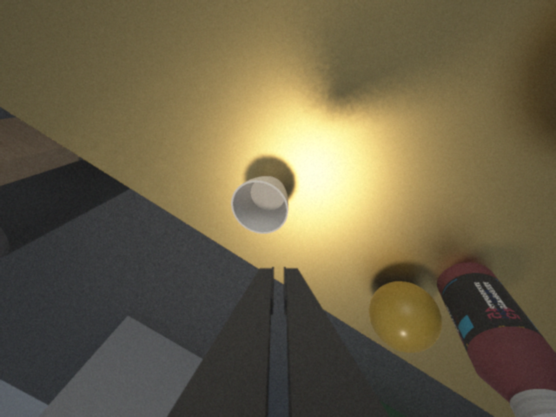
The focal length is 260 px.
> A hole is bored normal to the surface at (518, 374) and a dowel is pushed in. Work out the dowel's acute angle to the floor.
27 deg
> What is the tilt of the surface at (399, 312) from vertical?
37 deg
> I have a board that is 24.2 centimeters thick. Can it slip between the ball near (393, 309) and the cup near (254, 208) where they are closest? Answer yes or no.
No
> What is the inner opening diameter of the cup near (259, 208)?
4.8 centimeters
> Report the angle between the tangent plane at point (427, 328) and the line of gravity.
53 deg
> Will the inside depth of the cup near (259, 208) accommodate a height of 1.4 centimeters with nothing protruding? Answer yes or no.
Yes
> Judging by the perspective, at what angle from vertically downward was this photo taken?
29 deg
